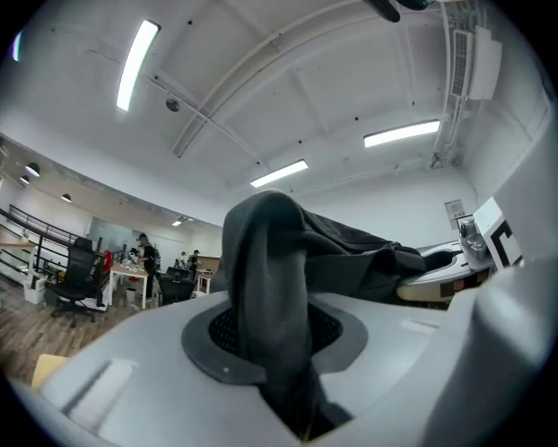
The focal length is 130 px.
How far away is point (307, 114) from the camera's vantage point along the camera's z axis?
5.990 feet

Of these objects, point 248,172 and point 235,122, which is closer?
point 235,122

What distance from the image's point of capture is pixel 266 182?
8.698ft

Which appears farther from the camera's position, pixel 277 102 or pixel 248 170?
pixel 248 170

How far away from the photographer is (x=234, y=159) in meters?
2.849

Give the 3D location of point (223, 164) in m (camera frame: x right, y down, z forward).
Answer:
(-1.350, -1.450, 3.017)

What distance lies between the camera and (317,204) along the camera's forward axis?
3.520 m

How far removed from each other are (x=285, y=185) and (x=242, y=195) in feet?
4.790

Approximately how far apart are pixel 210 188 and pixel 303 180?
7.881ft

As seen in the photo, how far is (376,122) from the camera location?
1704mm

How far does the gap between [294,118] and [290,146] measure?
60.7 centimetres

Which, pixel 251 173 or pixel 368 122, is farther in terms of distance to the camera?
pixel 251 173

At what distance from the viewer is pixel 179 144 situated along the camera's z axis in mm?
2255

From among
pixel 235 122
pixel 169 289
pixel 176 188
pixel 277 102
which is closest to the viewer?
pixel 169 289

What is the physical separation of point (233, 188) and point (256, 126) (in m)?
1.968

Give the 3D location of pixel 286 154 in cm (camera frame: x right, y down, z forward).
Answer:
(16.8, -144.2, 265.4)

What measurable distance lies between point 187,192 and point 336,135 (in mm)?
3304

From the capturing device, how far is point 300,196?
3.705 metres

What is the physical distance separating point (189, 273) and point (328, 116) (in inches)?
126.98

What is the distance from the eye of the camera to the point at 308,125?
200.4cm

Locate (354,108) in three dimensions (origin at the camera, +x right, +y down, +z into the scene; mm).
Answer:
(1215, -1804, 1585)

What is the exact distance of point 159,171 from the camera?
2136 mm

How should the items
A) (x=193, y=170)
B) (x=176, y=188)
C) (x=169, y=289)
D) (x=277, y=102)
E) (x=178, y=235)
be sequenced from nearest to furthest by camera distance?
(x=169, y=289), (x=277, y=102), (x=176, y=188), (x=193, y=170), (x=178, y=235)
